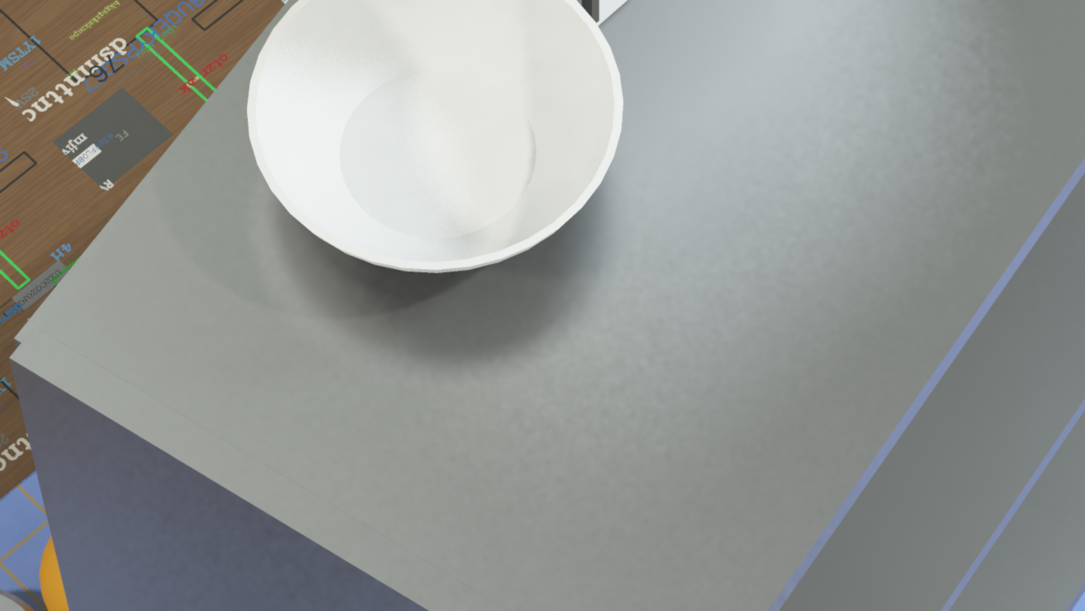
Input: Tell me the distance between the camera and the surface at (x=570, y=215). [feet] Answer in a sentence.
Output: The distance between the lens and the surface at (x=570, y=215) is 5.2 feet.
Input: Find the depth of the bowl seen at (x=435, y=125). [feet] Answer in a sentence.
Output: Along the camera's viewing axis, the bowl seen at (x=435, y=125) is 5.4 feet out.
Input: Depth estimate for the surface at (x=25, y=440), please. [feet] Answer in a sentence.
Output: The range from the camera to the surface at (x=25, y=440) is 9.5 feet.
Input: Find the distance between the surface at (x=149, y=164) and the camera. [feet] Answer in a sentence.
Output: From where the picture was taken, the surface at (x=149, y=164) is about 9.9 feet away.
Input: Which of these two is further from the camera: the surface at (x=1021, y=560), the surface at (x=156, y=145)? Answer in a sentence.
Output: Of the surface at (x=1021, y=560) and the surface at (x=156, y=145), the camera is farther from the surface at (x=156, y=145).
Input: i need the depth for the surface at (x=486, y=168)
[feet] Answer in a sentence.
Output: The distance from the camera to the surface at (x=486, y=168) is 5.4 feet.
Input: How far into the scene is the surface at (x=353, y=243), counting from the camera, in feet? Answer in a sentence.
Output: The estimated depth of the surface at (x=353, y=243) from the camera is 5.2 feet.
